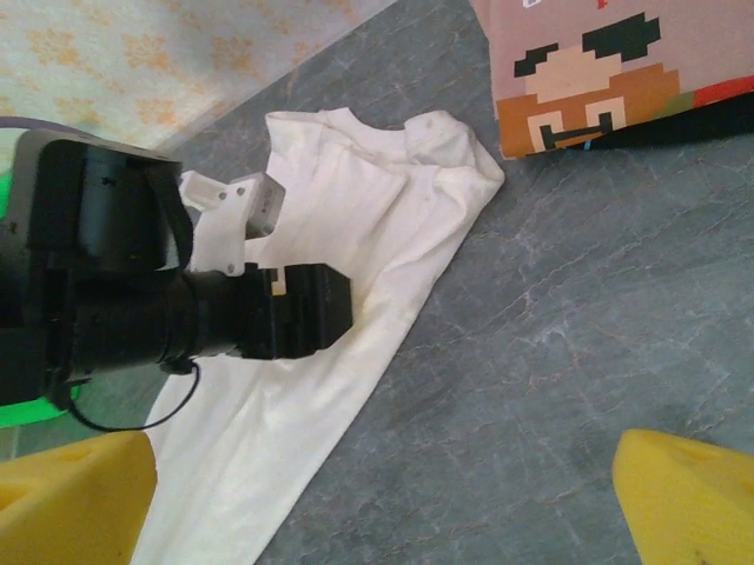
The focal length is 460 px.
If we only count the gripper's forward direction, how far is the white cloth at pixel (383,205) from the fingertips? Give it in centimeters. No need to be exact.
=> ~30 cm.
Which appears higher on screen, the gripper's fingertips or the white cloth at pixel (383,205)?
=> The white cloth at pixel (383,205).
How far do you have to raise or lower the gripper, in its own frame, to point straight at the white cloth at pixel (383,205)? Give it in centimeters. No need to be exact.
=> Down: 4 cm.
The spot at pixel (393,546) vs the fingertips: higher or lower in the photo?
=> Lower.
